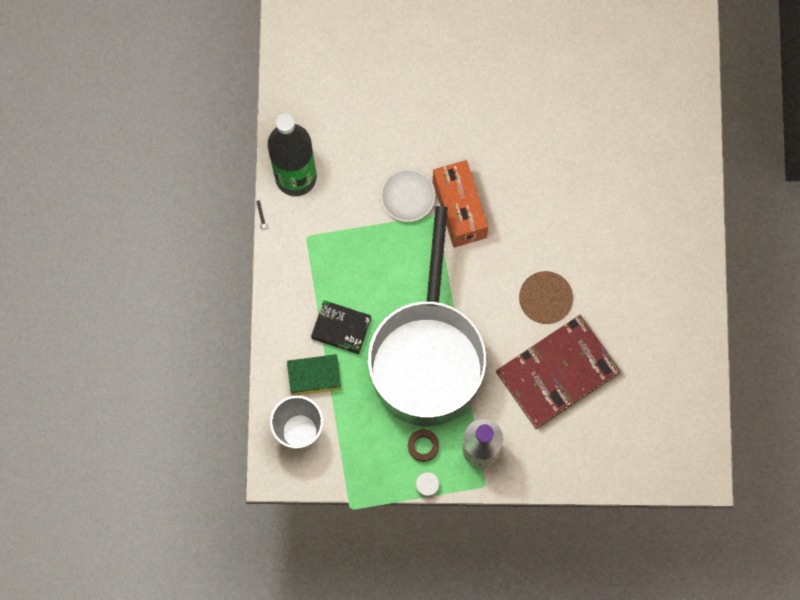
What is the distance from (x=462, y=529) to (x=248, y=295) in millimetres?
678

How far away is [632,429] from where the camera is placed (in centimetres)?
331.2

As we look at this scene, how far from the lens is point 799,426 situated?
3987 millimetres

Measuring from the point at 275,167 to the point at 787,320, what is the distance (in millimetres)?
1318

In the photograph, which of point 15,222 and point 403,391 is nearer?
point 403,391

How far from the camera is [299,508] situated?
395.3 centimetres

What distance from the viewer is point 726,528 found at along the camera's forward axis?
12.920 feet

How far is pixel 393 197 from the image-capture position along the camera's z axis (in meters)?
3.41

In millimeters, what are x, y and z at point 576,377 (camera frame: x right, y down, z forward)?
(308, 135, 3308)

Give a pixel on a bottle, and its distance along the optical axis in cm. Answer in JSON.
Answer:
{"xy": [292, 157], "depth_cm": 321.9}

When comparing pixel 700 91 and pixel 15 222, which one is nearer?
pixel 700 91

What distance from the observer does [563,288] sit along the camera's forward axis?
336.8 centimetres

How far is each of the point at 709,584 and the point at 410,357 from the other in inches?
38.34

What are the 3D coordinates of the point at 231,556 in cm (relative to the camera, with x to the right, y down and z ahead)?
(-35.0, 53.2, 393.0)

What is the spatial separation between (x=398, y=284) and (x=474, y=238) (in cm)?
15.8

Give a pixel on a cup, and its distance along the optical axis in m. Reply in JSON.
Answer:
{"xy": [296, 422], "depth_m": 3.314}

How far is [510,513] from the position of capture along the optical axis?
12.953 ft

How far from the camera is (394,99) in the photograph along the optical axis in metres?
3.46
